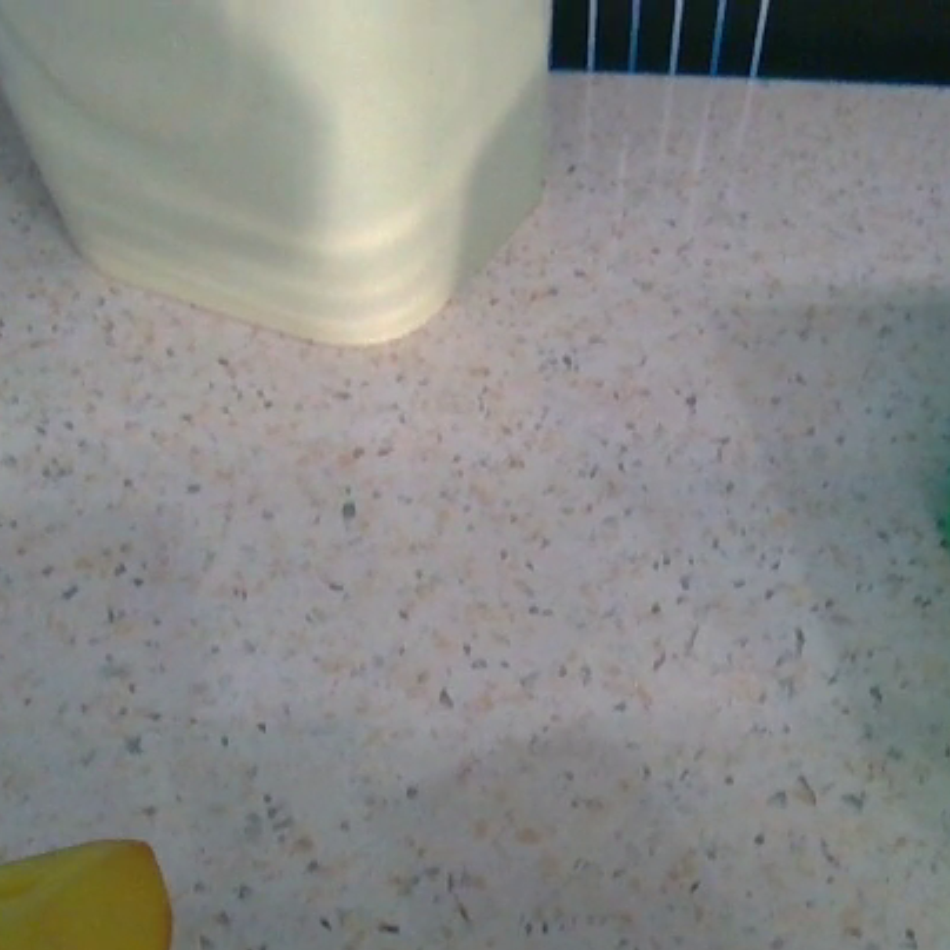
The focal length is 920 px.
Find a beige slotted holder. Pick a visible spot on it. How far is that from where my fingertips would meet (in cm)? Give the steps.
Where the fingertips would meet: at (616, 899), depth ~ 9.3 cm
Beige slotted holder: at (278, 142), depth ~ 21.2 cm
Forward = object depth - fingertip depth = 21.2 - 9.3 = 11.9 cm
Right of the fingertips ~ -7.7 cm
Down from the fingertips ~ -13.3 cm
Distance = sqrt(forward**2 + right**2 + down**2) = sqrt(11.9**2 + (-7.7)**2 + (-13.3)**2) = 19.4 cm
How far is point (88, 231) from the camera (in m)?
0.26
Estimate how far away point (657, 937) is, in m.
0.16
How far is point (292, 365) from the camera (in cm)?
24.9
